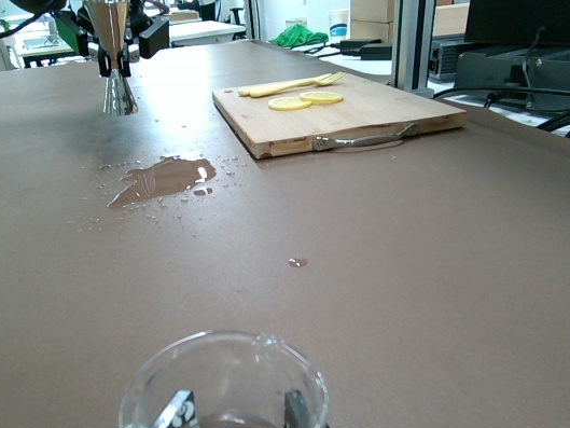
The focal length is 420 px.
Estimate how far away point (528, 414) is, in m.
0.155
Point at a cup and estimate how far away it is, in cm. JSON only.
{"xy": [226, 420], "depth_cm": 13.8}
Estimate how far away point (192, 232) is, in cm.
30.4
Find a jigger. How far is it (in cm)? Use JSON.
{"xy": [117, 65], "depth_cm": 49.0}
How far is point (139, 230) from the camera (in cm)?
31.5
